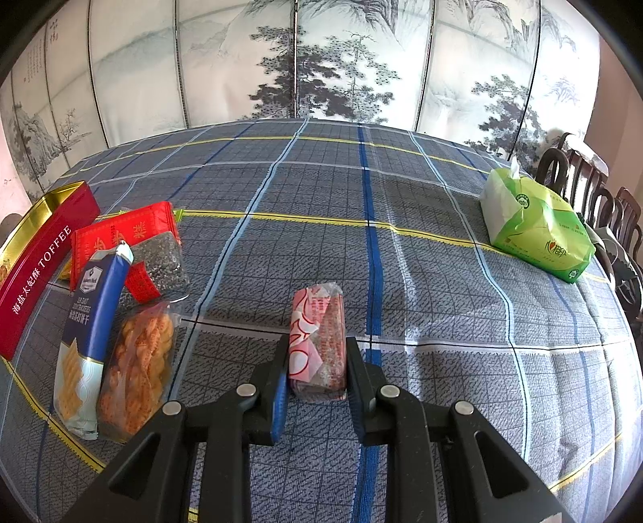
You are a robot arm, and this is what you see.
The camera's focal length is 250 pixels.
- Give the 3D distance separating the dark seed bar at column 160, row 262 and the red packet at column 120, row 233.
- 2.8 inches.
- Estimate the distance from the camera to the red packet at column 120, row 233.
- 6.0 inches.
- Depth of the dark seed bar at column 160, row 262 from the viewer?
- 5.3 inches.
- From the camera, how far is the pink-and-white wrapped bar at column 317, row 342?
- 3.9 inches.
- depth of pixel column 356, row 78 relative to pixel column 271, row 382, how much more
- 23.3 inches.
